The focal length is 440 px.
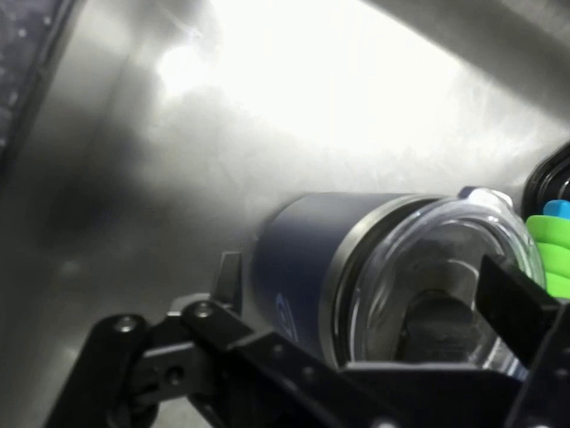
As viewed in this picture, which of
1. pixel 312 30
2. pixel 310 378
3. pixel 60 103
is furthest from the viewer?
pixel 312 30

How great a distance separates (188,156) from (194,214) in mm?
30

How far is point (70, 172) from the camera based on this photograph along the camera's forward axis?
205 mm

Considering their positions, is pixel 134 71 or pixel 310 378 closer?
pixel 310 378

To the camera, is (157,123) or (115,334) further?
(157,123)

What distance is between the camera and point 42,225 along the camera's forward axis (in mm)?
202

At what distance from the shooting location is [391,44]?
253 millimetres

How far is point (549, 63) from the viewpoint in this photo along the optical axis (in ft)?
0.940

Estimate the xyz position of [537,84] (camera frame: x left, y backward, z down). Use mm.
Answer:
(-164, -286, -84)

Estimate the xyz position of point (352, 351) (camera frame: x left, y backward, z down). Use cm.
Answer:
(-2.2, -14.0, 4.4)

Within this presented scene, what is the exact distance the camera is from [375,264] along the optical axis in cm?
14.1

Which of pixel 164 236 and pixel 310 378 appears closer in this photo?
pixel 310 378

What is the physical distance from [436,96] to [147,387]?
0.231 m

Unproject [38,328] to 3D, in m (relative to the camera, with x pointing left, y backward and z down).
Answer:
(0.116, -0.204, 0.054)

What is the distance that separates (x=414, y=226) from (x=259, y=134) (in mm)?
115

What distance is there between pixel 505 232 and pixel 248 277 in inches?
5.13

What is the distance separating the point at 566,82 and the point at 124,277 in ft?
0.992

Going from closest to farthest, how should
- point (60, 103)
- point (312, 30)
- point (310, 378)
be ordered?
point (310, 378) → point (60, 103) → point (312, 30)

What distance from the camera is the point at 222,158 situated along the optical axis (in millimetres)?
228

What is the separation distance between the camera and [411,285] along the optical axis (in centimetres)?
15.0

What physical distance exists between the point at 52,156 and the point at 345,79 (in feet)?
0.514

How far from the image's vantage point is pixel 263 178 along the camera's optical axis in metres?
0.235

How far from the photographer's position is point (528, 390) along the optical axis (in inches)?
3.07
